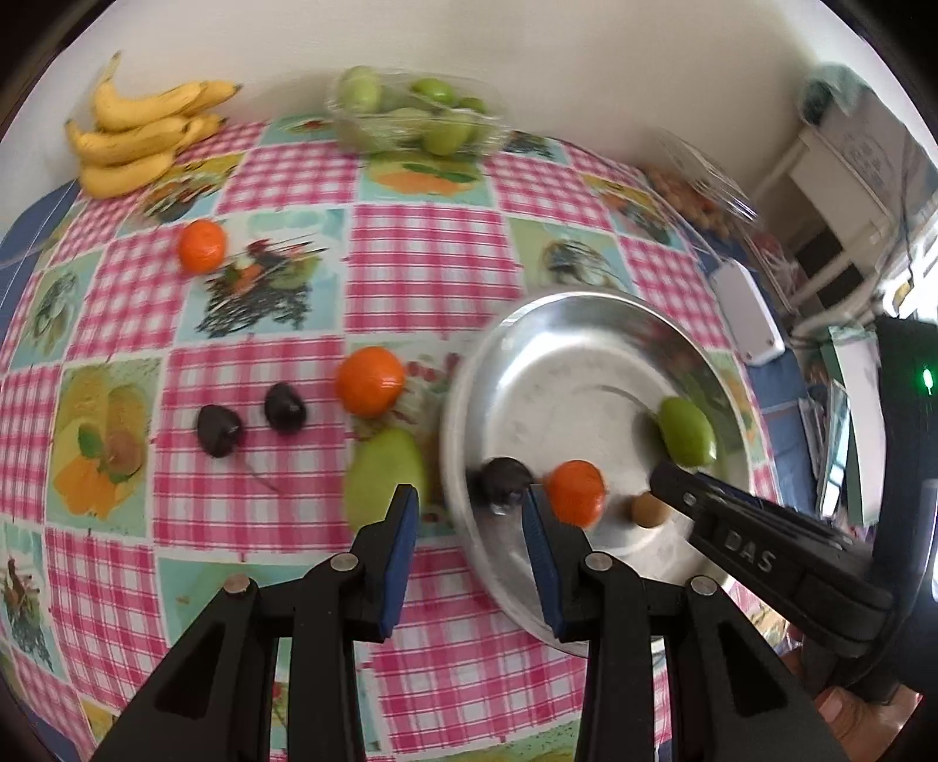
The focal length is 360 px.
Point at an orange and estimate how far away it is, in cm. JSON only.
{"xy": [369, 382], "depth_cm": 16.7}
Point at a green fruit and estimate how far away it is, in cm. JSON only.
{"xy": [689, 435], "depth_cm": 20.8}
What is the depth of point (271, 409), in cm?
16.1
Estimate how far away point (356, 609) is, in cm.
6.3
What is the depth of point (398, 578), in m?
0.077
